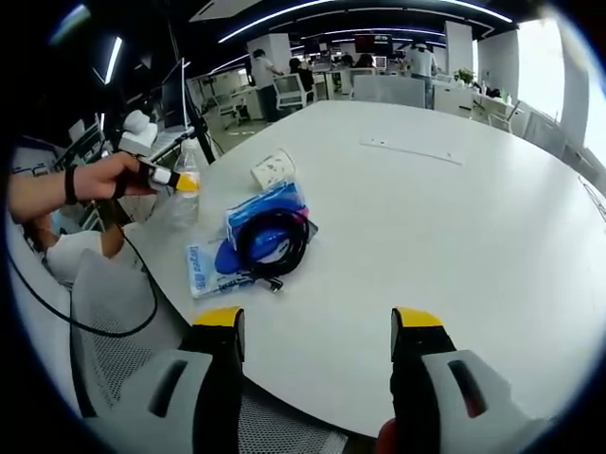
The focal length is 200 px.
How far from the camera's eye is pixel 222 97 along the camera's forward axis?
3586 millimetres

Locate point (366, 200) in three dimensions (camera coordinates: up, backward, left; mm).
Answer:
(38, -351, -98)

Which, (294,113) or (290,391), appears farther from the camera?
(294,113)

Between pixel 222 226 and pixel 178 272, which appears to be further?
pixel 222 226

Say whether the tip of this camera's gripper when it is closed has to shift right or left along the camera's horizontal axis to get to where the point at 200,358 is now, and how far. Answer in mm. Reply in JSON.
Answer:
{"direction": "left", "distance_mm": 55}

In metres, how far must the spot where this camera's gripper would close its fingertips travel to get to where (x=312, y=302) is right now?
0.113

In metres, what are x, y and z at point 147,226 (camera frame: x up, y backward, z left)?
(-0.015, -0.417, 0.462)

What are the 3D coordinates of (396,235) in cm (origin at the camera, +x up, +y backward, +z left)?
(-2.1, -28.4, -12.7)

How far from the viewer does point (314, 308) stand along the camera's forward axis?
0.225 metres

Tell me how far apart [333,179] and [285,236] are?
0.596ft

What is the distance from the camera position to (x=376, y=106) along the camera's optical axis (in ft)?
2.786

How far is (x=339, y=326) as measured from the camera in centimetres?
20.3

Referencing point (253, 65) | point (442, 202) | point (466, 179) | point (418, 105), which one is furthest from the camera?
point (253, 65)

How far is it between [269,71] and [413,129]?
3.425m

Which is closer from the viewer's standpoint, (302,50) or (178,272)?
(178,272)

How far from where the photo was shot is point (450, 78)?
2.577 meters

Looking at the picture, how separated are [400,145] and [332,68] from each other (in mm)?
3520

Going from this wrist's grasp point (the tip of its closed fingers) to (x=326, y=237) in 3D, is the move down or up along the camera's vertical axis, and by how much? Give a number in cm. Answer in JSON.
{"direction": "up", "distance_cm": 3.0}

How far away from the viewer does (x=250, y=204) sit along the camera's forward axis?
318 mm

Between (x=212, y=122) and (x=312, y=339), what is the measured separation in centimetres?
506.0

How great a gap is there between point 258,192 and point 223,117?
14.949 ft

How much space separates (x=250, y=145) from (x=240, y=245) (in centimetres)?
50.6

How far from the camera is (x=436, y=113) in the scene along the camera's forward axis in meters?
0.736

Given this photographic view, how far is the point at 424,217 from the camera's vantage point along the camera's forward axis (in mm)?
299

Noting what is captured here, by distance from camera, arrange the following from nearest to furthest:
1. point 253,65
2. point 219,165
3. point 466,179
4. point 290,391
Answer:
1. point 290,391
2. point 466,179
3. point 219,165
4. point 253,65

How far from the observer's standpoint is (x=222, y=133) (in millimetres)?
3713

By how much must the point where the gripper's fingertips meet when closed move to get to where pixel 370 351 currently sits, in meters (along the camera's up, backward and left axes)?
(-0.086, -0.048, -0.051)
